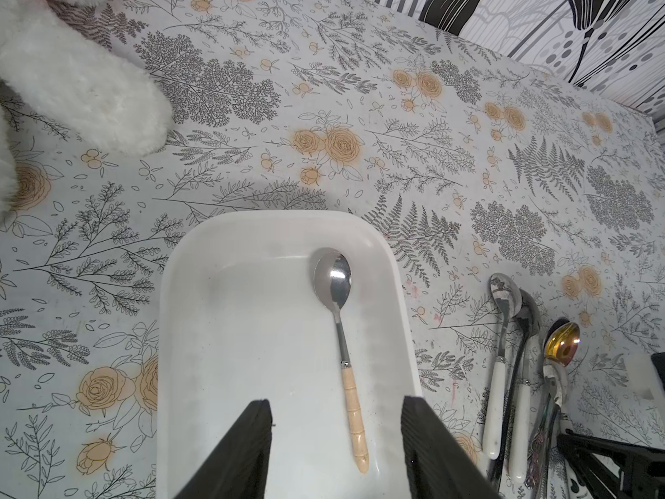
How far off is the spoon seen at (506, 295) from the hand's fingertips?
About 12.0 in from the spoon seen at (506, 295).
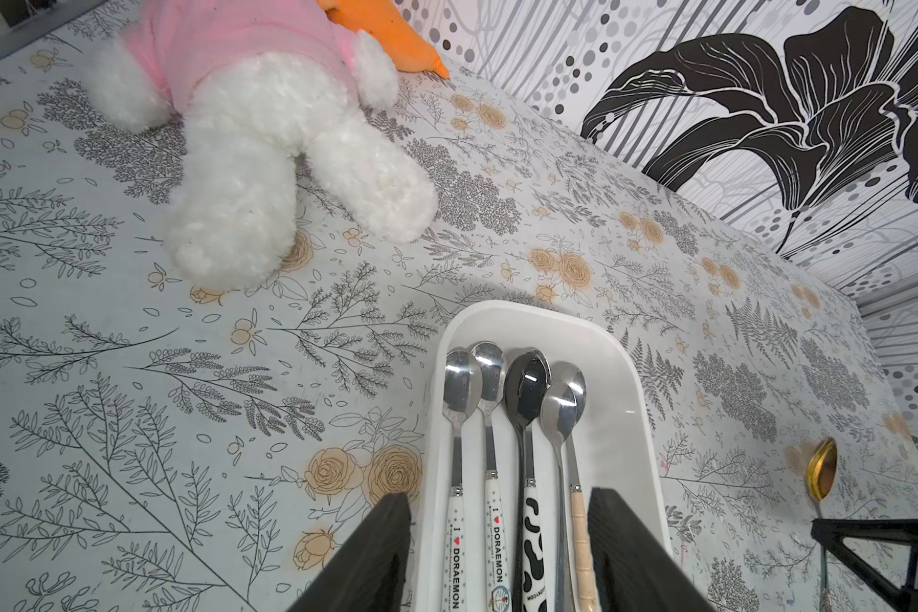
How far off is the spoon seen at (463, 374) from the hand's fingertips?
About 6.4 in from the spoon seen at (463, 374).
